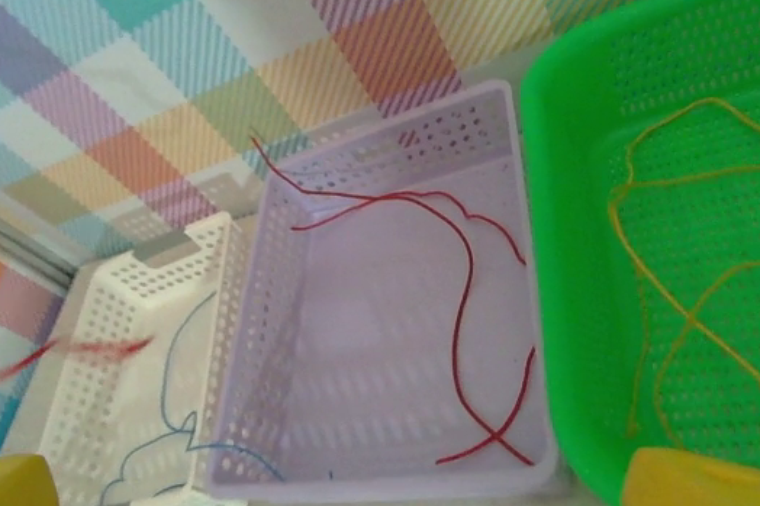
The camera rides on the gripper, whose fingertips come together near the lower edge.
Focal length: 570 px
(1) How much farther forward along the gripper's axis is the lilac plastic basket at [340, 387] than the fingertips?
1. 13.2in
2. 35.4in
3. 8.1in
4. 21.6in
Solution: 1
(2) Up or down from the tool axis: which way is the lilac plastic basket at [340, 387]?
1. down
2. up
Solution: 1
